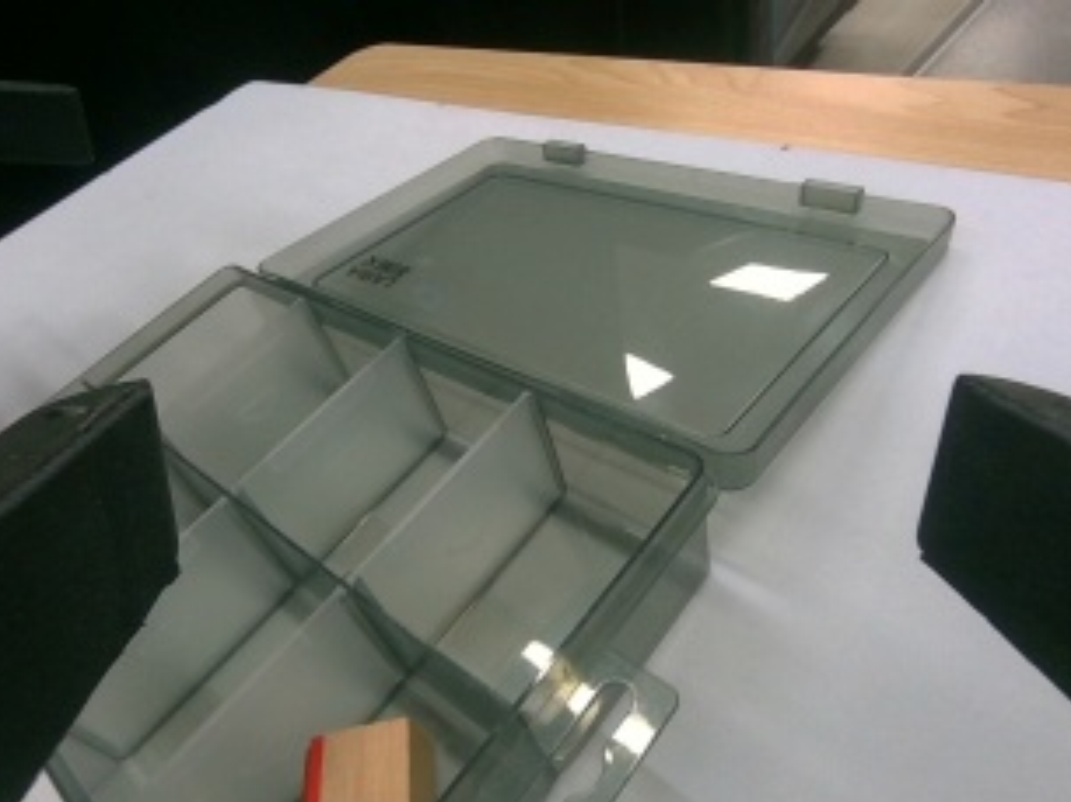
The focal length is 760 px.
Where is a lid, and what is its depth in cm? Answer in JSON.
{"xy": [677, 288], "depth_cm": 26.1}
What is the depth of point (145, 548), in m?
0.07
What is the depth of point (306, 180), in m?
0.40
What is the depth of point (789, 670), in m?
0.17
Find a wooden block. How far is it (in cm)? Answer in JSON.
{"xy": [365, 775], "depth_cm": 15.7}
